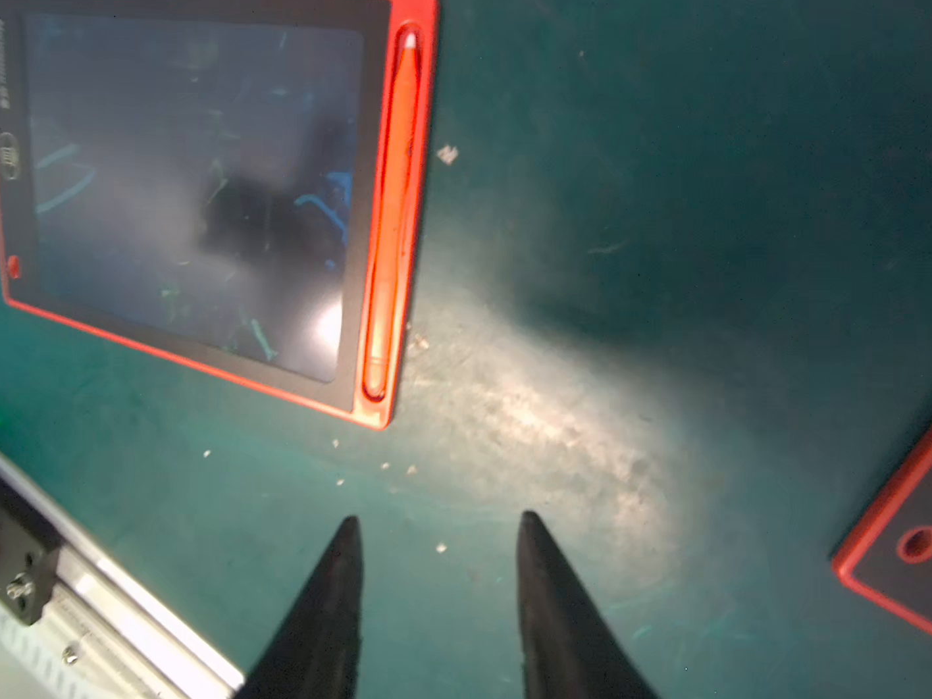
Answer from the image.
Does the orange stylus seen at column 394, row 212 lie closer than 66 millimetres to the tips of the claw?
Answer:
no
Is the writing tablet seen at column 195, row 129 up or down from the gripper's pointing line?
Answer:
up
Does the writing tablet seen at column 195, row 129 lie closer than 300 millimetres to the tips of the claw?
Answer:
yes
